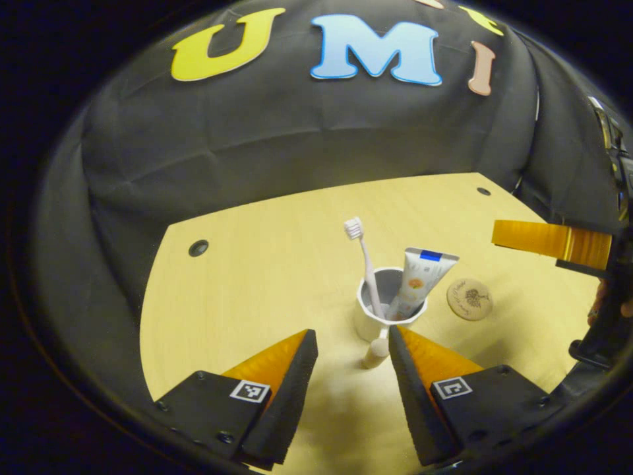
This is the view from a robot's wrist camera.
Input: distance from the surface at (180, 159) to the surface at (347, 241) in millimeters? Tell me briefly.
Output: Around 560 mm.
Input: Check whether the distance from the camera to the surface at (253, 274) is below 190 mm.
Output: No.
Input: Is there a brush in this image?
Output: Yes.
